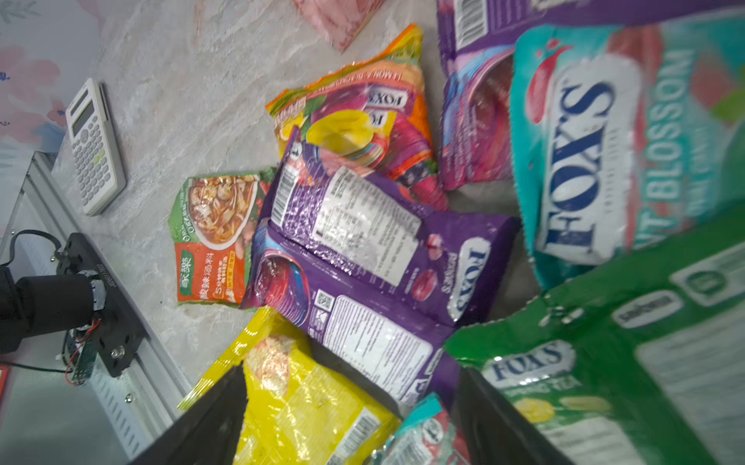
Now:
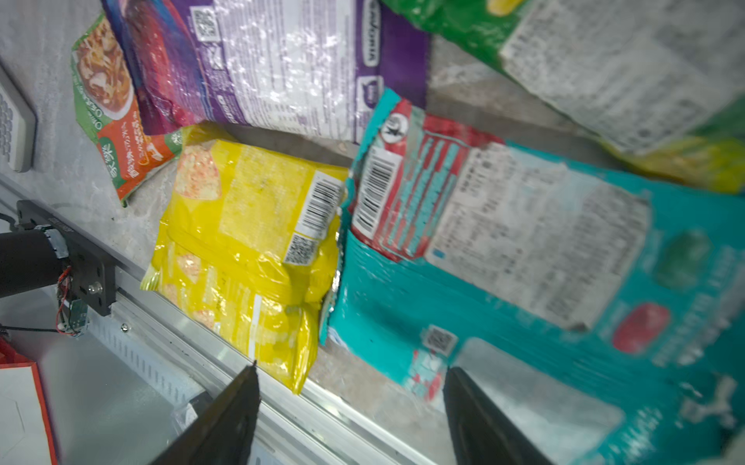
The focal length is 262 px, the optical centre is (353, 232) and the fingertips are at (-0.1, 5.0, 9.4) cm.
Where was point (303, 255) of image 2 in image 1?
out of view
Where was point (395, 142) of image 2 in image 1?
[431, 443]
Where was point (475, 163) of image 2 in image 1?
out of view
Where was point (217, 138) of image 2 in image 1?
[295, 339]
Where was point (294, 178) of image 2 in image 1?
[346, 406]
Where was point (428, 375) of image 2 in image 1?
out of view
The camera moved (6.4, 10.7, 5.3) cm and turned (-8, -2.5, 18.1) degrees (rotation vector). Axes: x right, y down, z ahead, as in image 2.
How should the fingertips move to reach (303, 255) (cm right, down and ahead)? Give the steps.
Match in image 1: out of view, so can't triangulate
Estimated depth ≈ 13.9 cm
Right of the camera = (x - centre x) · depth / focal length = (303 - 353) · 13.9 / 262 = -2.7 cm
Down from the camera = (y - centre y) · depth / focal length = (255 - 232) · 13.9 / 262 = 1.2 cm
Offset = (right, down, depth) - fingertips = (-2.7, 1.2, 13.9) - (-0.1, 5.0, 9.4) = (-2.6, -3.8, 4.5) cm
If I closed now, would that point be between the fingertips? no
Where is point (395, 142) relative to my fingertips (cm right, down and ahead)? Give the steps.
Match in image 1: (431, 443)
Lens distortion: small, but non-square pixels can throw off triangulation
Estimated depth ≈ 11.0 cm
Right of the camera ≈ 1.8 cm
Down from the camera ≈ -3.6 cm
Offset = (right, down, depth) - fingertips = (1.8, -3.6, 11.0) - (-0.1, 5.0, 9.4) = (1.9, -8.6, 1.6) cm
If I closed now, would that point be between the fingertips? no
